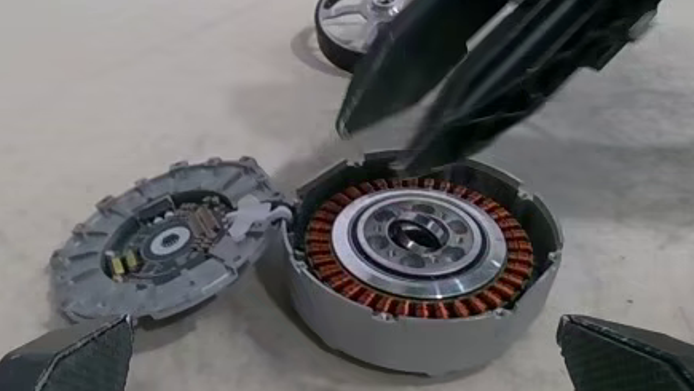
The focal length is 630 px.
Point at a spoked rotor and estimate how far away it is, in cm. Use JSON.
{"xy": [369, 13], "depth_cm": 32.7}
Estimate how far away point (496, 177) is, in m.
0.215
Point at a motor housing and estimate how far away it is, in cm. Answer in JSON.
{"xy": [426, 260], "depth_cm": 19.8}
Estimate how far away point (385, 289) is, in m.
0.190
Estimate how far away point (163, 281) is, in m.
0.210
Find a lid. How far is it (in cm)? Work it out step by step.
Location: (163, 238)
Edge pixels: (54, 300), (274, 190)
Span in the image = √((274 − 54)² + (300 − 190)²) = 246 px
True span ≈ 8.7 cm
Distance = focal length × true span / span in the image = 630 × 8.7 / 246 = 22.3 cm
